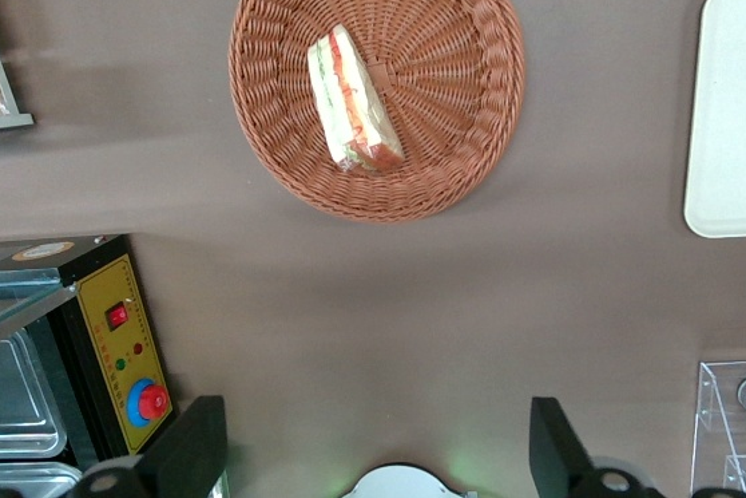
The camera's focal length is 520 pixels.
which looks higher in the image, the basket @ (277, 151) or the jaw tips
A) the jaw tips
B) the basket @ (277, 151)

B

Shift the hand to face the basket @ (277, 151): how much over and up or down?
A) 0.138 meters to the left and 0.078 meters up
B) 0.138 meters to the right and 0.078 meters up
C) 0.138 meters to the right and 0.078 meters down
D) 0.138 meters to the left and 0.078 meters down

A

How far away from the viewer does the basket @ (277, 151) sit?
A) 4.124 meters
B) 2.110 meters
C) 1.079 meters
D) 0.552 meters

D

